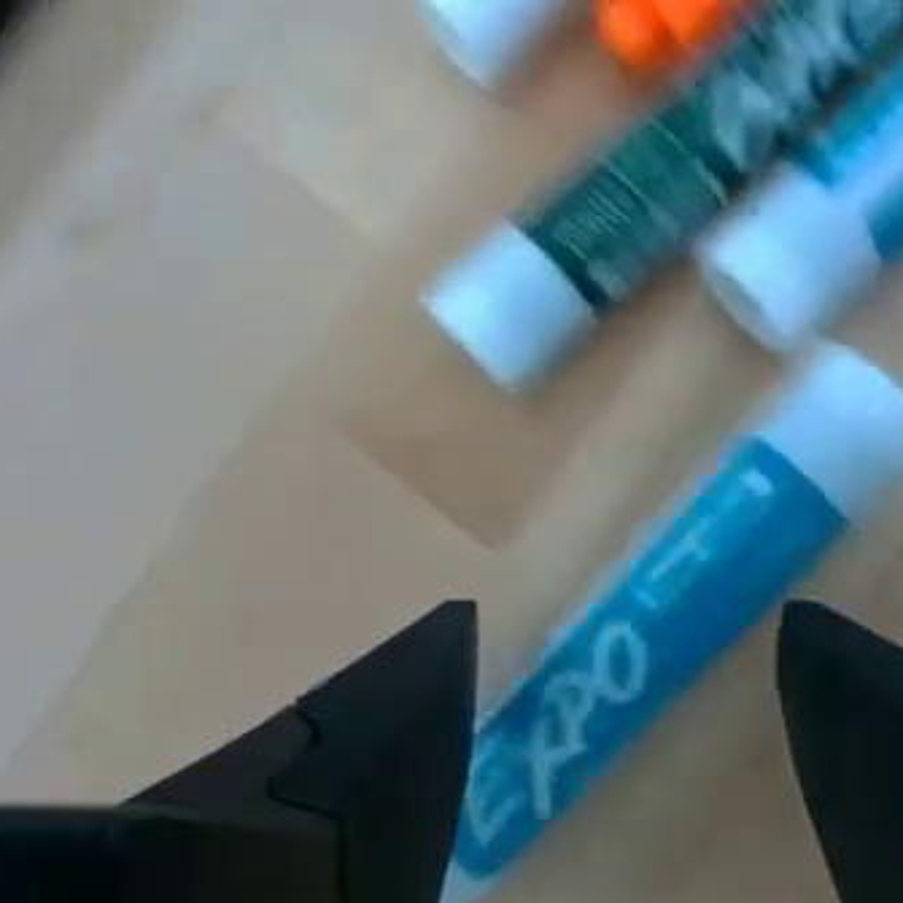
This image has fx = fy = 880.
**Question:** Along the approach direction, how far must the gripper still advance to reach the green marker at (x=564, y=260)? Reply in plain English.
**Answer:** 2.4cm along the approach axis.

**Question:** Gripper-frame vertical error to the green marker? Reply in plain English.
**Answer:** A correction of 4.5cm up.

